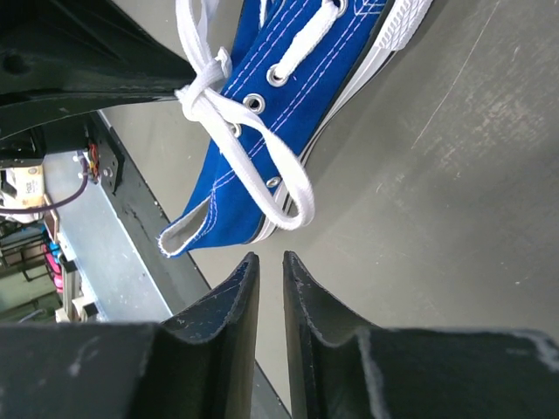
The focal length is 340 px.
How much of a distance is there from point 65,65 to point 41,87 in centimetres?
1.5

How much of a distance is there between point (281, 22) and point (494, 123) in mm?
97

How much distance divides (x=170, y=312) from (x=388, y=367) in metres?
0.467

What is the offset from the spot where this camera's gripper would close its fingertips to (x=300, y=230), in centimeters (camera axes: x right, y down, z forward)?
(1.9, -0.8, 9.7)

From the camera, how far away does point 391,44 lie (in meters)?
0.145

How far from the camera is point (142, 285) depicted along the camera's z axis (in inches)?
19.93

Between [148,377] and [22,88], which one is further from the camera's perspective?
[22,88]

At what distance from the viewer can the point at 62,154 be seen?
2.080 ft

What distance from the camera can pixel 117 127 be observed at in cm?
42.3

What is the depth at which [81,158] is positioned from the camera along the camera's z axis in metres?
0.545

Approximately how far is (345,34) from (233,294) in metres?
0.108

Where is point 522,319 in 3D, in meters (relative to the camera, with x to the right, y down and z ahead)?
(0.112, 0.049, 0.156)

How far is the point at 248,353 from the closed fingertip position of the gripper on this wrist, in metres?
0.063

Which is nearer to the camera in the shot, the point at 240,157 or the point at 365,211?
the point at 240,157

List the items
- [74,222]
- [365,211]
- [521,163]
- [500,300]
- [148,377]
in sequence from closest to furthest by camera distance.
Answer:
[148,377] < [521,163] < [500,300] < [365,211] < [74,222]

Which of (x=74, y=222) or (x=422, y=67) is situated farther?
(x=74, y=222)

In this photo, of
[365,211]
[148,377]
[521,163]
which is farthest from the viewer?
[365,211]

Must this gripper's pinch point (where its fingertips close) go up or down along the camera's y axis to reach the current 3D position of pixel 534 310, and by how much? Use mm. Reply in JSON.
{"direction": "down", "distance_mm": 24}

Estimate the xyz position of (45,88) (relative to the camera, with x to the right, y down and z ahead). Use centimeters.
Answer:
(-10.3, -5.5, 14.9)

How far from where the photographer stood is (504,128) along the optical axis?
0.140 m

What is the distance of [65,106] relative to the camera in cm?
16.1

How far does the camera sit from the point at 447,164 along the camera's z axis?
0.161 meters

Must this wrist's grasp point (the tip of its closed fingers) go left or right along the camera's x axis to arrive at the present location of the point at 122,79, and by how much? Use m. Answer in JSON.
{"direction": "left", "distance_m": 0.071}

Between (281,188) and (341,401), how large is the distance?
158mm

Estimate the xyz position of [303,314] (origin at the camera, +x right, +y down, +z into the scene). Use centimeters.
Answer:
(0.6, 2.4, 8.2)

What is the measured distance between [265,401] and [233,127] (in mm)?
300

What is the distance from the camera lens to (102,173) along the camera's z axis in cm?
48.2
